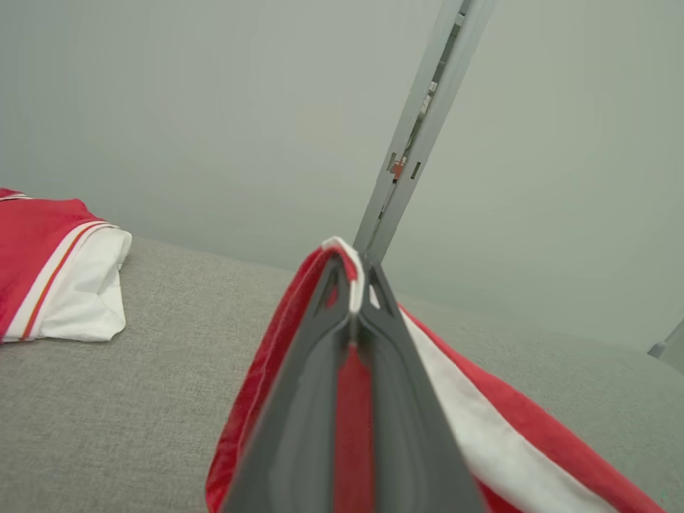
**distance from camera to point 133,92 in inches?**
About 21.4 in.

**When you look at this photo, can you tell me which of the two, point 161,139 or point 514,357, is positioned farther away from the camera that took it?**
Point 161,139.

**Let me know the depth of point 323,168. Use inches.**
About 25.2 in.

